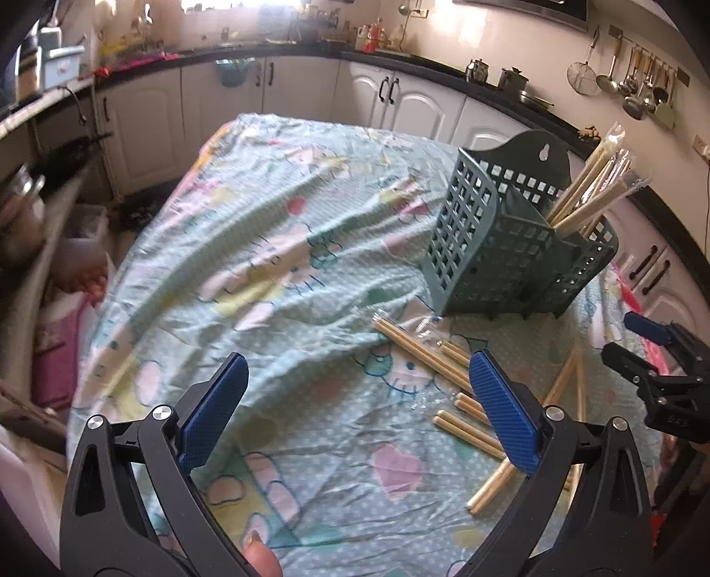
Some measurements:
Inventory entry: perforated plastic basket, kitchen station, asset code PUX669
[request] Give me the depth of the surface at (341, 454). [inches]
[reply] 6
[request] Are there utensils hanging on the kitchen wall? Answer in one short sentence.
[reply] Yes, several utensils hang from a rack on the wall.
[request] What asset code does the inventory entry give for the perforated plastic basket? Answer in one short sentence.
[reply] The asset code given is PUX669.
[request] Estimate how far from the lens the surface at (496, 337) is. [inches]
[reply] 9
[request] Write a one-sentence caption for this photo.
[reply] A gripper with blue pads reaches over a cloth-covered table in a kitchen, where wooden sticks lie near a plastic basket.
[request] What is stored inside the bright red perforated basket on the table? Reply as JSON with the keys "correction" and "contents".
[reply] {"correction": "The perforated basket is dark grey-green, not bright red.", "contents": "thin wooden sticks, some in clear wrappers"}
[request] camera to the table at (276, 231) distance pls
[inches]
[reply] 10
